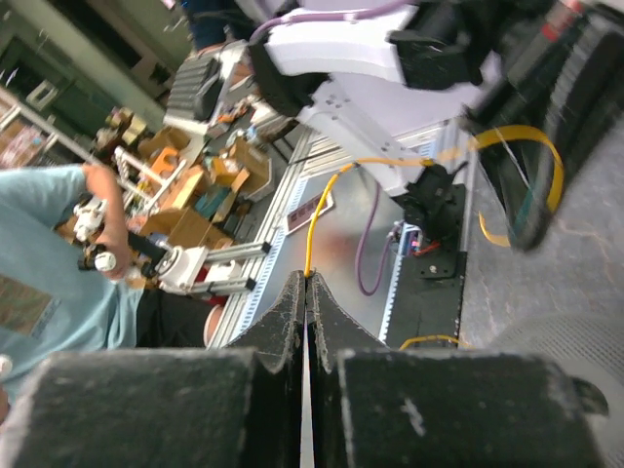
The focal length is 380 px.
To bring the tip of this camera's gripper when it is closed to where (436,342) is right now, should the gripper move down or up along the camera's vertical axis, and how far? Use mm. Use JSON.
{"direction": "down", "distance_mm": 142}

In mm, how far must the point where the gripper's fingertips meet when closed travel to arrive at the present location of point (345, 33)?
319

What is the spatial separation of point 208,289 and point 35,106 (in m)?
4.859

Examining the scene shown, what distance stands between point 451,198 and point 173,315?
2.509 ft

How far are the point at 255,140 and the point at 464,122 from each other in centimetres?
313.2

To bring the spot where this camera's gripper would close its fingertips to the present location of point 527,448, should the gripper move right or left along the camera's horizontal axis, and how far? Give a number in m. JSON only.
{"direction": "right", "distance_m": 0.019}

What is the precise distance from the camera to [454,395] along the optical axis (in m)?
0.031

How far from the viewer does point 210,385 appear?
0.118ft

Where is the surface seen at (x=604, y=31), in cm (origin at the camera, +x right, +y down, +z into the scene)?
(15.5, -10.7, 19.9)

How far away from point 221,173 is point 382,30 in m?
2.571

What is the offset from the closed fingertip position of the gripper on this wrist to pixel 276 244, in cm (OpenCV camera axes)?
(-8.5, 0.6, 82.9)

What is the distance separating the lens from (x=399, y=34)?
13.16 inches

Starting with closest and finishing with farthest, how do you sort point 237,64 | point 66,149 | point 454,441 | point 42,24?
point 454,441, point 237,64, point 66,149, point 42,24

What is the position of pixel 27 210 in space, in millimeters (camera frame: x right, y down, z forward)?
(-694, -60, 926)

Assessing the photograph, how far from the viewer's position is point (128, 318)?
1008 mm

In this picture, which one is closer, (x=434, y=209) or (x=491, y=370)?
(x=491, y=370)

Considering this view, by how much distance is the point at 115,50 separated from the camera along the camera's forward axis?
487.7 centimetres

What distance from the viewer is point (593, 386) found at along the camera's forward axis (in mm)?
32

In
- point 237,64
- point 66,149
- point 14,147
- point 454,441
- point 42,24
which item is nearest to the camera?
point 454,441

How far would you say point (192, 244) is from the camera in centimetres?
248.3

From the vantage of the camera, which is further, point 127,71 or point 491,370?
point 127,71

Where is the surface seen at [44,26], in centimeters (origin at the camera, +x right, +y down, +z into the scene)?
(-314.4, -245.6, 445.9)

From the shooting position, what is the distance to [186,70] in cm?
95.5

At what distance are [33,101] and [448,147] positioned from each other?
5.297 m

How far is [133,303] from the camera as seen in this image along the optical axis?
1051 millimetres

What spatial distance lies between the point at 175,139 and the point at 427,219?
13.534ft

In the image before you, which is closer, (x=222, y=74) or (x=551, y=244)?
(x=551, y=244)
